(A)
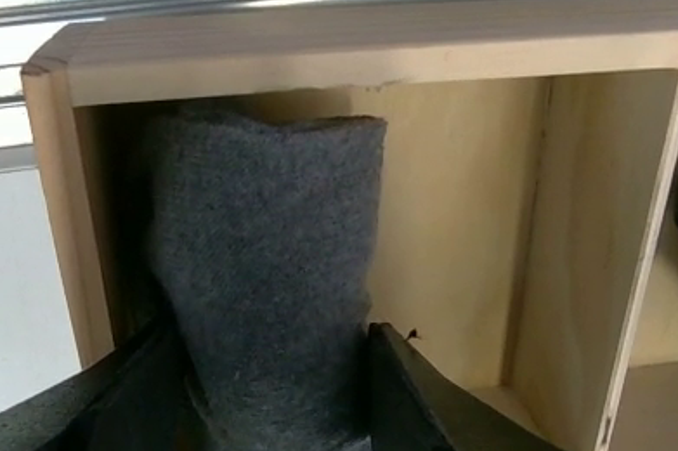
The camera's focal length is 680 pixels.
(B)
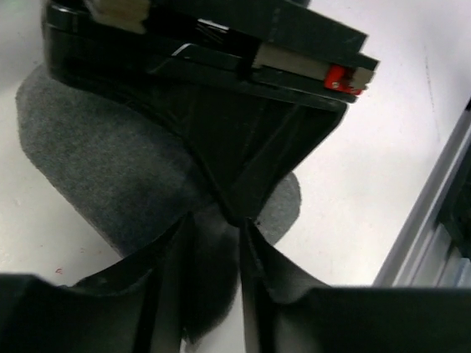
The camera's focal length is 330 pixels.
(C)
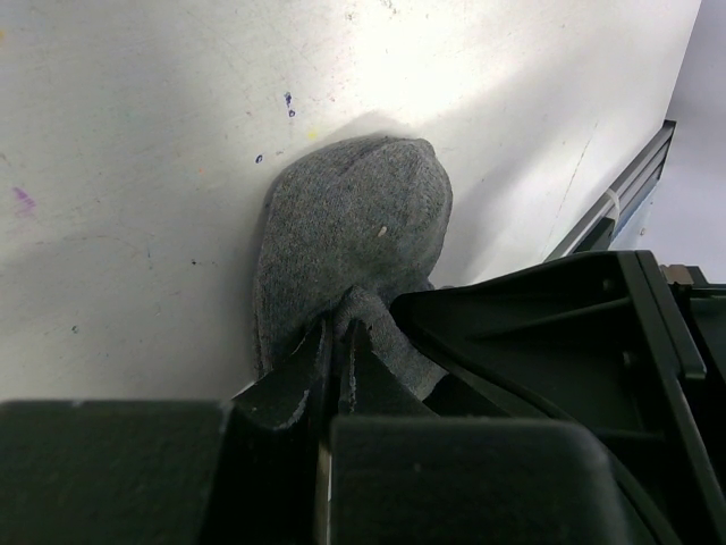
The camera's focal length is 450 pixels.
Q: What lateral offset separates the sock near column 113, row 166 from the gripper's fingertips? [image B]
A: Left by 1.7 inches.
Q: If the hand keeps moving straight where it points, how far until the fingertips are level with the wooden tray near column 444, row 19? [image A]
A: Approximately 1.5 inches.
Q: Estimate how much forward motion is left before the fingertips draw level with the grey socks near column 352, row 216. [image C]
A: Approximately 0.5 inches.
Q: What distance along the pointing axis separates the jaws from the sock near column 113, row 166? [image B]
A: Approximately 0.5 inches.
